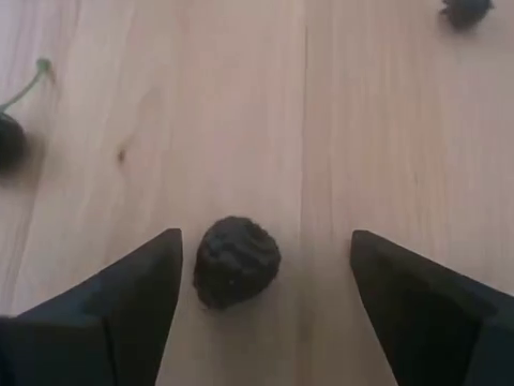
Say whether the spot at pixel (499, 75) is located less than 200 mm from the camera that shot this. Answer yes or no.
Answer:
Yes.
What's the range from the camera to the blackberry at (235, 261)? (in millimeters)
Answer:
Approx. 95 mm.
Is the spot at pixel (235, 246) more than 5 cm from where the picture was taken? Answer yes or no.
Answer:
Yes.
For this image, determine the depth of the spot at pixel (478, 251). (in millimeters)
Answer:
Approx. 104 mm.
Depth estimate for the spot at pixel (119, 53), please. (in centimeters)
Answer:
Approx. 12.7 cm.
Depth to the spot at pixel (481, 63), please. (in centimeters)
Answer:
Approx. 11.7 cm.
